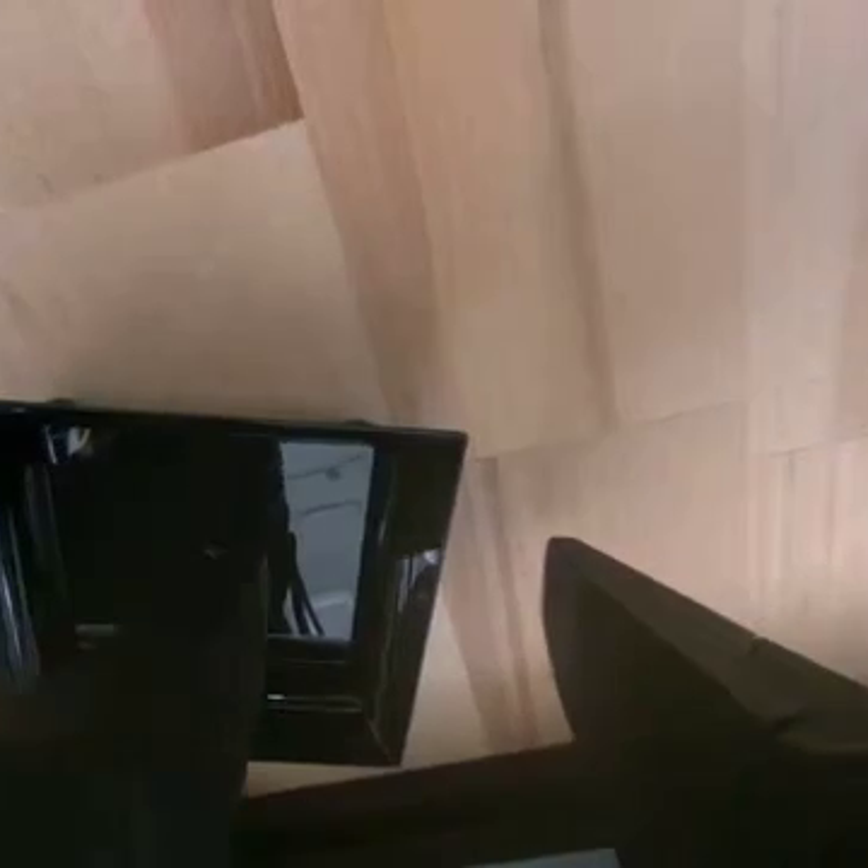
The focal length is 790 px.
**Question:** What's the camera's distance to the small square black plate at (300, 543), in centimeters?
**Answer:** 9.6

**Question:** left/right distance from the fingertips to the small square black plate at (300, 543)
Measure in centimeters. Use signs: + is right.
**Answer:** -1.5

**Question:** in gripper frame, up/down to the small square black plate at (300, 543), in centimeters? Count up as positive.
**Answer:** +1.0

